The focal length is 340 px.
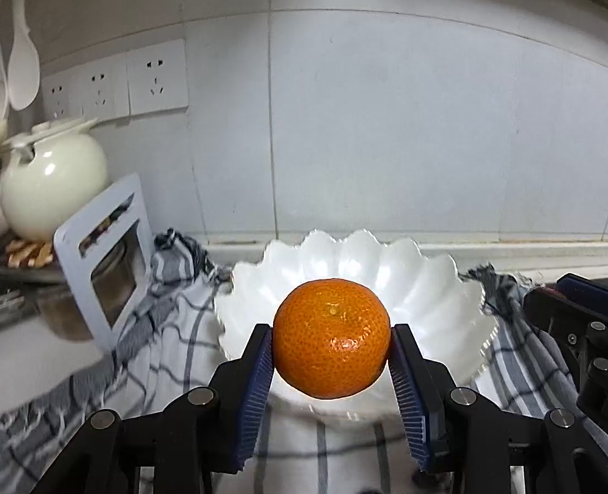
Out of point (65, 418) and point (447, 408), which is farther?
point (65, 418)

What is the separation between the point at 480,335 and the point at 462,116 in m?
0.28

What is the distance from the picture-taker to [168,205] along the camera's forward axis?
467 millimetres

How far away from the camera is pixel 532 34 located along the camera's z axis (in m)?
0.31

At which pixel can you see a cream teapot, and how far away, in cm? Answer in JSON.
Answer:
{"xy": [52, 185], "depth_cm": 29.6}

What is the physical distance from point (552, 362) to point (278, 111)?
42.4 centimetres

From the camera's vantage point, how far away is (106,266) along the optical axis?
366 millimetres

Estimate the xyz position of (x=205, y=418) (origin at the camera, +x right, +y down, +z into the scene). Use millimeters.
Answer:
(-23, 39, 69)

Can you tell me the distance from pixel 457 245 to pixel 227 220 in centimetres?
33.9

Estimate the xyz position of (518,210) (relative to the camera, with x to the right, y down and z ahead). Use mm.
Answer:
(328, -57, 448)

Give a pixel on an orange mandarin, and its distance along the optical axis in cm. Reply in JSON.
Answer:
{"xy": [332, 338], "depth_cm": 10.4}

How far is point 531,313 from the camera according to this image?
0.14 metres

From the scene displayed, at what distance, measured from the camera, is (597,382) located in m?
0.07

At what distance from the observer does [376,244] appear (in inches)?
17.73

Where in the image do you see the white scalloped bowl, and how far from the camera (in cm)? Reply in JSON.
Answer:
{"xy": [452, 290], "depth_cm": 37.6}

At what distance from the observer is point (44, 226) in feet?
1.00

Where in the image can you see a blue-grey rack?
(105, 257)

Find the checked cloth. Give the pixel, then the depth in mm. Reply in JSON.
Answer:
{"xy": [157, 357], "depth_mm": 340}

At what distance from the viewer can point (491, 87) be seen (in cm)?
36.2

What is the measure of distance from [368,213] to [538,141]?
0.28 metres

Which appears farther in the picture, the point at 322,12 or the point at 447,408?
the point at 322,12

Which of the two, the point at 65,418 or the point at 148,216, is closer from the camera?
the point at 65,418
